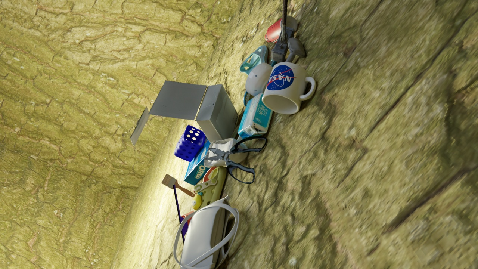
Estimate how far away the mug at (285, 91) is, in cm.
81.0
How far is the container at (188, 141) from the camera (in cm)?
135.7
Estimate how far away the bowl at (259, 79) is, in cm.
102.4
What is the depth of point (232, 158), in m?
0.930
